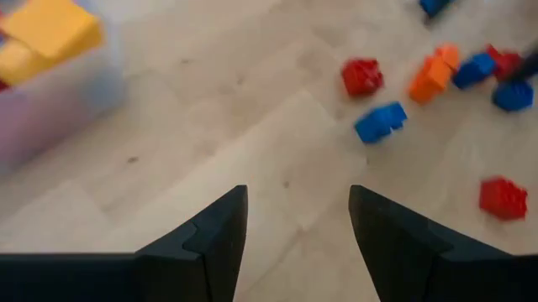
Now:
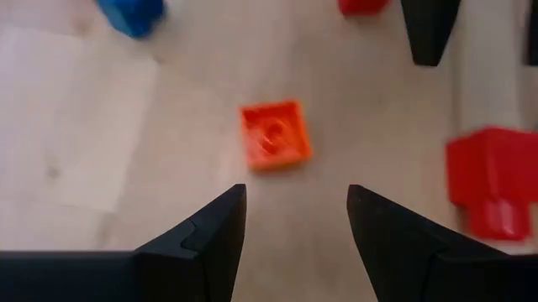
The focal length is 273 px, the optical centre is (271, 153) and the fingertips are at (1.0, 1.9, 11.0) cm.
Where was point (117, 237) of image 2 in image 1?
[297, 250]
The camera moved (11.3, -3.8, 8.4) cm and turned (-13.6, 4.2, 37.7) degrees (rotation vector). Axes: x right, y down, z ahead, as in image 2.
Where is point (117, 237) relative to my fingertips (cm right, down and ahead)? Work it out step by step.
In image 1: (297, 250)
Lens distortion: small
Without the rotation = (297, 250) rotated by (13.6, -4.2, -37.7) degrees = (308, 158)
Shift in x = 308 − 117 = 191 px
Pixels from centre = 308 − 271 = 37 px
Depth = (focal length × move right − pixels from centre × move ahead) / shift = (273 × 11.3 − 37 × 8.4) / 191 = (3084.9 − 310.8) / 191 = 2774.1 / 191 = 14.5 cm
Right of the camera = (x − centre x) × depth / focal length = (117 − 271) × 14.5 / 273 = -8.2 cm
Down from the camera = (y − centre y) × depth / focal length = (237 − 153) × 14.5 / 273 = 4.5 cm
Offset = (right, down, depth) − fingertips = (-8.2, 4.5, 14.5) − (1.0, 1.9, 11.0) = (-9.2, 2.6, 3.5) cm
Would closing now pinch that exact spot? no
